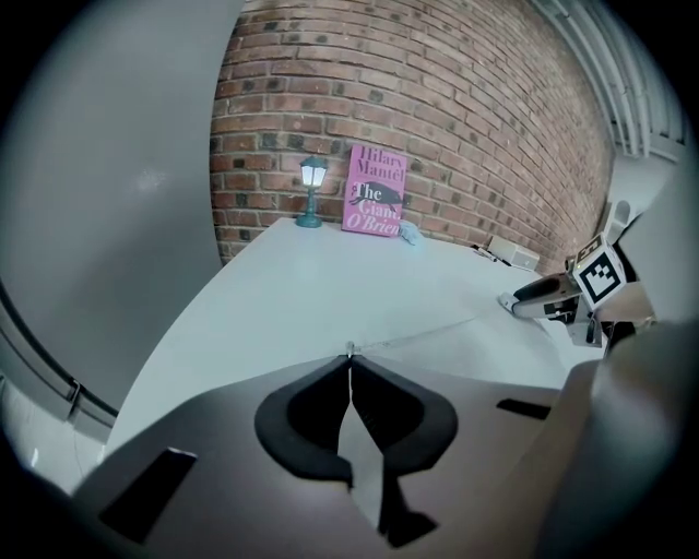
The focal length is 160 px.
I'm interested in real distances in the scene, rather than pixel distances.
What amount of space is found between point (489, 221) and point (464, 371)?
0.73 m

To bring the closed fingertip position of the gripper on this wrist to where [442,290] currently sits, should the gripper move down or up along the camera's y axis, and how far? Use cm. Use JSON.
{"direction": "up", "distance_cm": 2.9}

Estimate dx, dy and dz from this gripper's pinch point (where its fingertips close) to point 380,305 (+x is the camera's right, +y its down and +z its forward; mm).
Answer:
(34, -18, 94)

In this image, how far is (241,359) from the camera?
0.11 m

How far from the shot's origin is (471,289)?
280 mm

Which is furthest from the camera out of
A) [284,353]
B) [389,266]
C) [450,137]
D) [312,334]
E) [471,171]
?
[471,171]

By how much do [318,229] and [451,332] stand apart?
37.1cm

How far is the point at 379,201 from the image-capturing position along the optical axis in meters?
0.42

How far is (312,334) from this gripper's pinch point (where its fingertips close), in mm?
57

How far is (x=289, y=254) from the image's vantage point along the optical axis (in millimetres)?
279

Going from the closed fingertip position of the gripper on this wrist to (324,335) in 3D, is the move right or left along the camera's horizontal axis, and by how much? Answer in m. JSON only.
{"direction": "left", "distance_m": 0.029}

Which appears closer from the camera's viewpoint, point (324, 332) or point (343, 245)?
point (324, 332)

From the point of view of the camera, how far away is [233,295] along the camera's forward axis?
0.563 ft

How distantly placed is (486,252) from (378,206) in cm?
49.5

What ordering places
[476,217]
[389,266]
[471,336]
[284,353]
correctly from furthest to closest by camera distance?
1. [476,217]
2. [389,266]
3. [471,336]
4. [284,353]

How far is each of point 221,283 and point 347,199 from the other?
0.35m

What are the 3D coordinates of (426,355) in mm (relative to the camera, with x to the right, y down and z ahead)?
(79, 79, 146)

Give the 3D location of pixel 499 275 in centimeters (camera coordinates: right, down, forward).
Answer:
(45.0, -0.3, 38.6)

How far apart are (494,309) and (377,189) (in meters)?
0.39

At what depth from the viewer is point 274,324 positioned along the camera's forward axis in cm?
15.1

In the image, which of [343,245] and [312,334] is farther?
[343,245]

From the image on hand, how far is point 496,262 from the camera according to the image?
0.49 meters

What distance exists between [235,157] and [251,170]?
6.7 cm

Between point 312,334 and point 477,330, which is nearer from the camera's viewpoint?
point 312,334

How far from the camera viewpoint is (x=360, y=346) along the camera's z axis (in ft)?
0.49

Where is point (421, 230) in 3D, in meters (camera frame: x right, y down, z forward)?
(0.266, -0.166, 0.555)

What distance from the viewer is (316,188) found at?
1.273 ft
